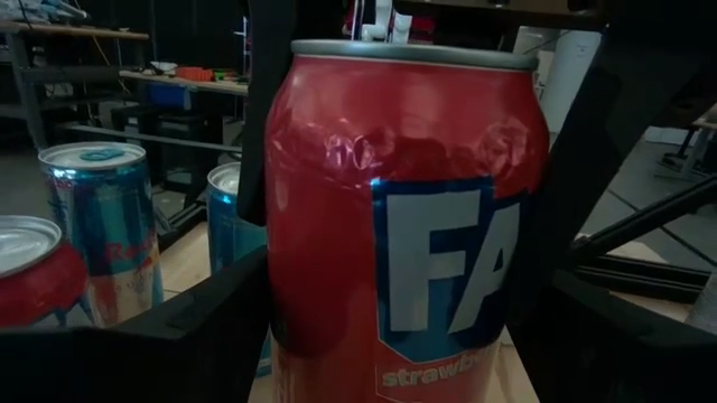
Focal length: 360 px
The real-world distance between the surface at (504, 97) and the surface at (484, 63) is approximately 8 mm.
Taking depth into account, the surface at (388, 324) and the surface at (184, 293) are 41 mm apart.
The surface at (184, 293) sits 71 mm from the camera.
